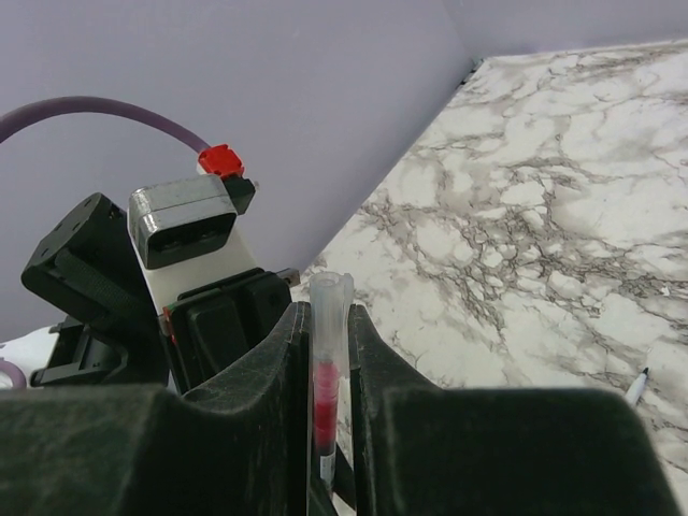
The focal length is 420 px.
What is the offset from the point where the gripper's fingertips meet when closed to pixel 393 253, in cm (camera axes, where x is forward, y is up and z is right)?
(46.2, 3.1, 7.3)

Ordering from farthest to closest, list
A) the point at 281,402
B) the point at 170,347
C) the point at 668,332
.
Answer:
1. the point at 668,332
2. the point at 170,347
3. the point at 281,402

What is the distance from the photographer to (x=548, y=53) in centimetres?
65.6

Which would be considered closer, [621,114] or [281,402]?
[281,402]

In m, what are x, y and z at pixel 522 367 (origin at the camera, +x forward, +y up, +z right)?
(0.405, -0.102, 0.170)

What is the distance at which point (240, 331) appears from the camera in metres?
0.21

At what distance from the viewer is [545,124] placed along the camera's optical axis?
1.870 feet

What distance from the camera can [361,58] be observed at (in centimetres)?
70.1

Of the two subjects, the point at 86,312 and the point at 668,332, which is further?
the point at 668,332

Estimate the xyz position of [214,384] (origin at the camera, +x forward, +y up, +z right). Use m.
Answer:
(0.080, -0.023, -0.025)

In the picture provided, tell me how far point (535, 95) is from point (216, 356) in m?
0.61

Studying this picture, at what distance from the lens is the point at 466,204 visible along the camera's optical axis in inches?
22.69

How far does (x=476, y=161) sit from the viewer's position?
0.61 m

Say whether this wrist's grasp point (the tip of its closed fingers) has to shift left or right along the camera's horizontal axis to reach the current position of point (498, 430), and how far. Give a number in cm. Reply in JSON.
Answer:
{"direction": "right", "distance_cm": 1.7}

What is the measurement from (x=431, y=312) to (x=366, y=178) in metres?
0.35

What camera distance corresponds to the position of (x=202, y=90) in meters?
0.60

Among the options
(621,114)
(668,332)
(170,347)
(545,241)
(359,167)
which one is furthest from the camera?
(359,167)

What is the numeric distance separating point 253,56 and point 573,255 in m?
0.51

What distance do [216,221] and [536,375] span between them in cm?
33.4

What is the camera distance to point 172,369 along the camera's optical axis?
0.22m

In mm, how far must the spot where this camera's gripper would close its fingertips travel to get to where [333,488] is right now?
99

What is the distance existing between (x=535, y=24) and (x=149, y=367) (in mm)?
718

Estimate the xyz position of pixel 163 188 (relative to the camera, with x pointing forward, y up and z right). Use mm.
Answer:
(182, 31, -80)

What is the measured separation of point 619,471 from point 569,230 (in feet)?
1.59

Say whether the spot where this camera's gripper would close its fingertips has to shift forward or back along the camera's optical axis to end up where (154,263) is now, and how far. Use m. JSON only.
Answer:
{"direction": "forward", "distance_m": 0.052}

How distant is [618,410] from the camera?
32 mm
